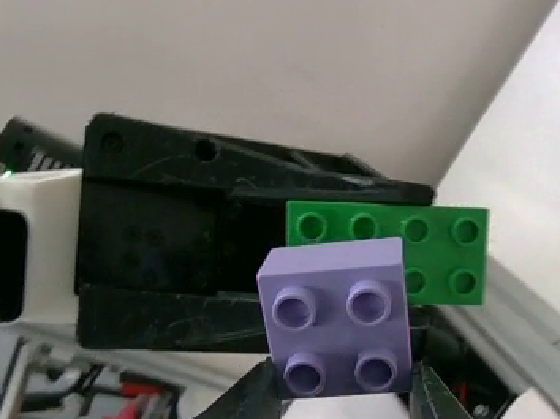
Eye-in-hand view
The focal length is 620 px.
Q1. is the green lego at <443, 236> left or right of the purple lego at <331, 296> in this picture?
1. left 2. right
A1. 2

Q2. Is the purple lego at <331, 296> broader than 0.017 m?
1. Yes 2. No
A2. 1

